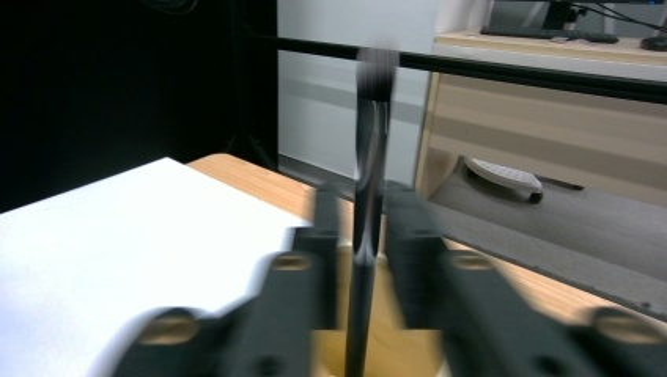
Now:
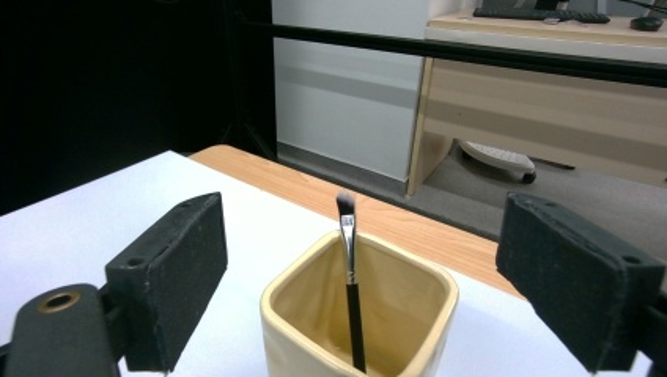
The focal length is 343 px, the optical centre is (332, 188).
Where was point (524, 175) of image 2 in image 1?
[531, 194]
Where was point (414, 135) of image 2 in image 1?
[419, 151]
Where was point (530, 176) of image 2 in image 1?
[538, 196]
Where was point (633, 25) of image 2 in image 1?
[643, 45]
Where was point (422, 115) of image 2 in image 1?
[427, 131]
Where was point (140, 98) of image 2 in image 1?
[145, 106]
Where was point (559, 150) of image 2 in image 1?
[567, 169]
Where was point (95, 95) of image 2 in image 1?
[100, 102]
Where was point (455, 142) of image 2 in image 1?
[460, 159]
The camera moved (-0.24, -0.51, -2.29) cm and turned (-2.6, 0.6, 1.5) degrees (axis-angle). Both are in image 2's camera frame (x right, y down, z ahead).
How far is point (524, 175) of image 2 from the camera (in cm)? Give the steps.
Same point in image 1: (531, 194)
Lens distortion: small
With the camera's turn undone = (531, 194) rotated by (2.6, -0.6, -1.5) degrees = (526, 173)
Parallax in x = 526 - 524 = 2 px, too small to triangulate
Depth ≈ 166.0 cm
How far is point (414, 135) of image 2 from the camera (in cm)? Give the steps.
Same point in image 1: (419, 151)
Lens distortion: small
With the camera's turn undone = (419, 151) rotated by (2.6, -0.6, -1.5) degrees = (414, 133)
Parallax in y = 133 - 135 = -2 px, too small to triangulate
Depth ≈ 142.7 cm
